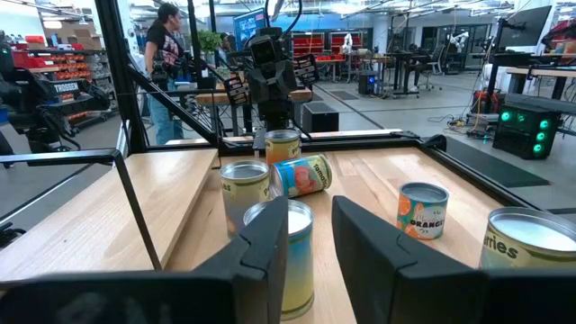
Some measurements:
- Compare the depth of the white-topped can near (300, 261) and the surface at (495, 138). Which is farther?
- the surface at (495, 138)
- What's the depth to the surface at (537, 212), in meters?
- 0.268 meters
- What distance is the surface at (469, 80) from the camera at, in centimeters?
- 484.6 centimeters
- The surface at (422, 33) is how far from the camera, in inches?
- 184.5 inches
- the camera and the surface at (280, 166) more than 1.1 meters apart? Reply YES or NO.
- NO
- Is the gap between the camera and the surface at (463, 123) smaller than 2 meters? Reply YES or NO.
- NO
